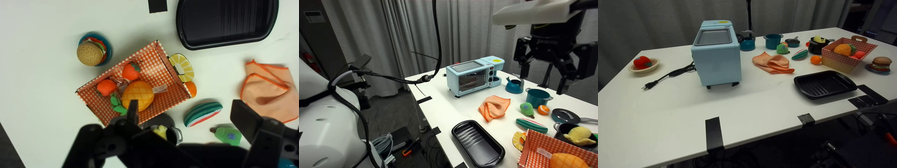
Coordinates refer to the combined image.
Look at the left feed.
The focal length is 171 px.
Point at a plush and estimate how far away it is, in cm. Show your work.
Pixel: (137, 92)
Opposite edges: (127, 86), (147, 106)
Apparent span = √((147 − 127)² + (106 − 86)²) = 28 px
Actual span ≈ 8.2 cm
Depth = focal length × actual span / apparent span = 171 × 8.2 / 28 = 50.1 cm
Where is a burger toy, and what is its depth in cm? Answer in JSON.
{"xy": [90, 53], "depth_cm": 45.2}
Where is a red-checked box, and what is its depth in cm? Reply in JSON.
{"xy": [170, 98], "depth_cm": 49.2}
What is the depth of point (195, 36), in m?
0.492
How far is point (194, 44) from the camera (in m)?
0.483
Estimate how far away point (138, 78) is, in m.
0.539
